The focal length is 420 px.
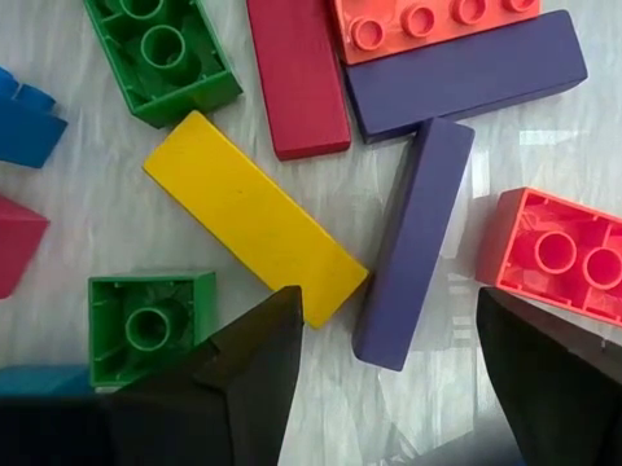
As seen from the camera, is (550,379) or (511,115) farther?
(511,115)

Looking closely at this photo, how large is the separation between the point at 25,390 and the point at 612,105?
214 millimetres

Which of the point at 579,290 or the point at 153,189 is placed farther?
the point at 153,189

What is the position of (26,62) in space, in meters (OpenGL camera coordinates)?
(-0.098, 0.059, -0.155)

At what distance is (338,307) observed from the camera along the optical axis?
0.13 metres

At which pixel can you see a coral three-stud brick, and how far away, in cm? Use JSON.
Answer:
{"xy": [601, 264], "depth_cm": 12.4}

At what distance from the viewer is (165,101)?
0.13 meters

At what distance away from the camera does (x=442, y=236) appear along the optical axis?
0.12 metres

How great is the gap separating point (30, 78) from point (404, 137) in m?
0.13

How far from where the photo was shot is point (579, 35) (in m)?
0.14

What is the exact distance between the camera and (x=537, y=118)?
5.64 inches

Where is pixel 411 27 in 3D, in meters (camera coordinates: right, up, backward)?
(0.030, 0.062, -0.123)

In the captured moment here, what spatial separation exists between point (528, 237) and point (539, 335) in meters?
0.06

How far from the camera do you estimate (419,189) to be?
0.13 metres

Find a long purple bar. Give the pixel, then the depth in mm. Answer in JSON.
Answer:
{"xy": [410, 244], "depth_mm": 126}

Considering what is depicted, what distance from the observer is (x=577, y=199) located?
143mm

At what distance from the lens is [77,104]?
153 mm

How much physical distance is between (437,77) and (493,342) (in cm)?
8.4

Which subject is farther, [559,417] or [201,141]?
[201,141]
